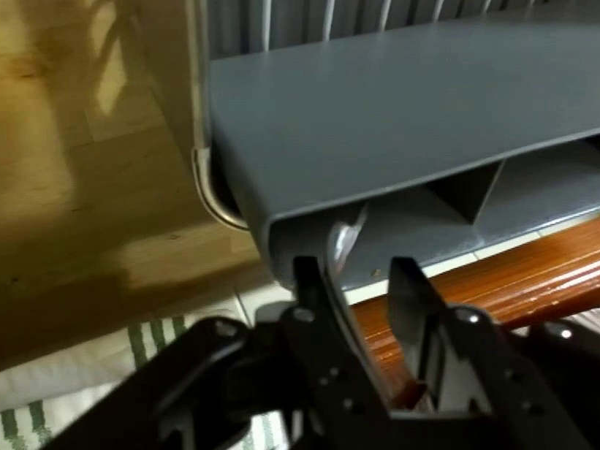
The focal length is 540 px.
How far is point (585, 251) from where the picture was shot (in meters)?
0.347

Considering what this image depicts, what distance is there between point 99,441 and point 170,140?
259mm

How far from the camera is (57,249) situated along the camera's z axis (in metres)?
0.345

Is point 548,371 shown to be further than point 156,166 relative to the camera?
No

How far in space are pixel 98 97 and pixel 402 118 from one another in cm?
16.7

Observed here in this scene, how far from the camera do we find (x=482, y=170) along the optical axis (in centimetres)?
22.2

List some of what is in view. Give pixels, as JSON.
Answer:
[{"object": "fork", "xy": [344, 241]}]

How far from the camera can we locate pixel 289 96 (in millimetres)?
214

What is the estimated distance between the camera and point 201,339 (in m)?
0.114

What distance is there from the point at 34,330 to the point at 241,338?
34.2 centimetres

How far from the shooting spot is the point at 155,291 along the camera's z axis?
423 millimetres

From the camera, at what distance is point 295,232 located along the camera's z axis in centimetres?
19.4

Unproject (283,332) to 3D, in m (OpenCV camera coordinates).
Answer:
(-0.004, 0.025, 0.124)

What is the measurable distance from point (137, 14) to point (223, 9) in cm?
5.9

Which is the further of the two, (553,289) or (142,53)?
(553,289)

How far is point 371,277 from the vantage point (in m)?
0.216

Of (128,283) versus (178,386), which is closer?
(178,386)

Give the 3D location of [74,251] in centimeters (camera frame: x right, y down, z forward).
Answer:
(-15.3, 1.8, 35.3)
